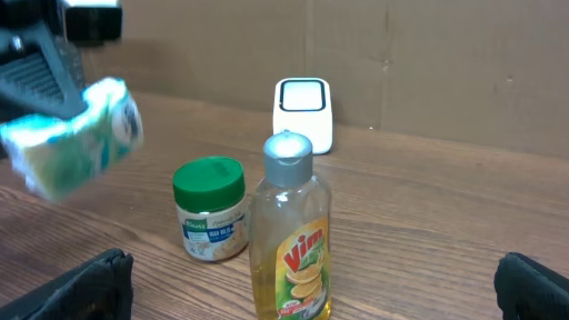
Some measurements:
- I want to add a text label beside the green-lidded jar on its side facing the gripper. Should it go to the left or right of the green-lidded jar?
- right
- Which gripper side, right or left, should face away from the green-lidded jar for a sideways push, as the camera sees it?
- right
